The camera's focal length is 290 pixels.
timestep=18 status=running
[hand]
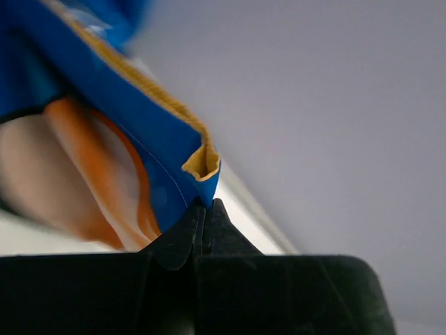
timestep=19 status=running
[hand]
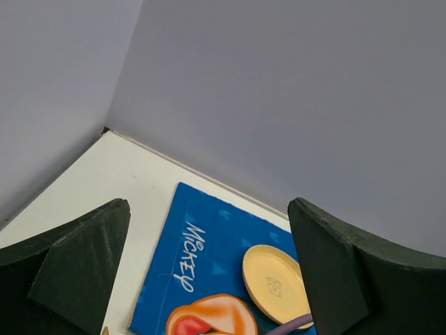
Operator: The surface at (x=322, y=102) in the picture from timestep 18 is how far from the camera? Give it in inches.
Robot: It's roughly 13.2 in from the lens.
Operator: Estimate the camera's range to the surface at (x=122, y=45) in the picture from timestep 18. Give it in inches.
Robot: It's 14.0 in away.
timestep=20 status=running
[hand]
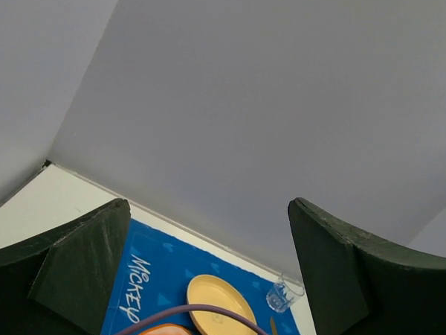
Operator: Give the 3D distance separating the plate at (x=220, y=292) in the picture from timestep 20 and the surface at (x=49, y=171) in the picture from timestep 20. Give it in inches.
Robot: It's about 21.7 in.
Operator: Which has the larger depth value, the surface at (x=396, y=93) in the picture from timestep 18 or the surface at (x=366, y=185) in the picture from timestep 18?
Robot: It would be the surface at (x=366, y=185) in the picture from timestep 18.
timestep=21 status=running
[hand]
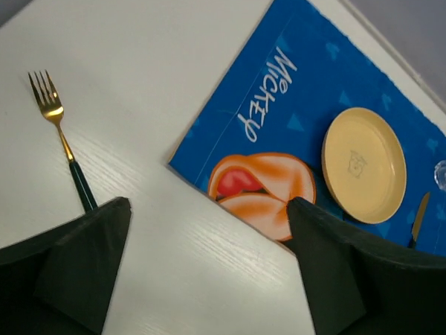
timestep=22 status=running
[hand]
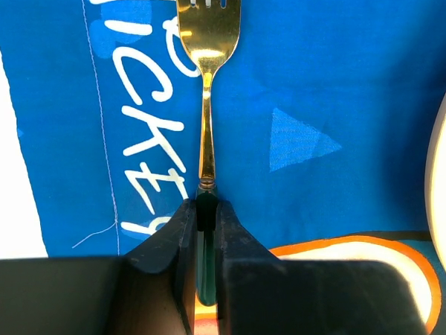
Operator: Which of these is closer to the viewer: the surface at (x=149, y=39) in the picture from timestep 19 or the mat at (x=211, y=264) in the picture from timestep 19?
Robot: The mat at (x=211, y=264) in the picture from timestep 19 is in front.
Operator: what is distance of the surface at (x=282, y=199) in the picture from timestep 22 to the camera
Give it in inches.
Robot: Roughly 5.8 in.
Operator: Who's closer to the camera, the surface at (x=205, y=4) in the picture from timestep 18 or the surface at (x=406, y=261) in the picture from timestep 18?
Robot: That would be the surface at (x=205, y=4) in the picture from timestep 18.
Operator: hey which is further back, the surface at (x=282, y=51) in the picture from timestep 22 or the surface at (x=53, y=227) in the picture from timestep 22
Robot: I think the surface at (x=53, y=227) in the picture from timestep 22.
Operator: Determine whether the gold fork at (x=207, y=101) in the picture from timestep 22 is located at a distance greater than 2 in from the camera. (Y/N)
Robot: Y
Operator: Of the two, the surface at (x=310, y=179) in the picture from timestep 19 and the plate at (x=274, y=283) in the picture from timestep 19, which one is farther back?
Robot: The farther one is the surface at (x=310, y=179) in the picture from timestep 19.
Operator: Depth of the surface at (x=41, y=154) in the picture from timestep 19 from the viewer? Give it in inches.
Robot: About 21.0 in from the camera.
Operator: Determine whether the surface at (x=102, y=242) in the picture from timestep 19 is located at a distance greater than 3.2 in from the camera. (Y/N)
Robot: Y
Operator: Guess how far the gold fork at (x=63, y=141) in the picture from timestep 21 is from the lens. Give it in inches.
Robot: Around 13.2 in.
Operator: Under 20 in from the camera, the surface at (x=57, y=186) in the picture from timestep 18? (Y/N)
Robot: Y
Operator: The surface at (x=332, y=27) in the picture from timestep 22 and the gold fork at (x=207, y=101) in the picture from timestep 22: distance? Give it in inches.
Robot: About 2.3 in apart.
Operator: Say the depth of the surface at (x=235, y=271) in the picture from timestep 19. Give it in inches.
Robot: It's roughly 24.6 in from the lens.
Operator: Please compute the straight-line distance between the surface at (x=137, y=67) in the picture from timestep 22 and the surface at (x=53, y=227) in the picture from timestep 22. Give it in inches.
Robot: The distance is about 4.1 in.
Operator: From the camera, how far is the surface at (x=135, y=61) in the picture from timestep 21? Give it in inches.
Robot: The camera is 15.3 in from the surface at (x=135, y=61) in the picture from timestep 21.
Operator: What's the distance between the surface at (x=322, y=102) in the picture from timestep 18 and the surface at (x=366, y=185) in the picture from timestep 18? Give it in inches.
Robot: The distance is about 6.1 in.
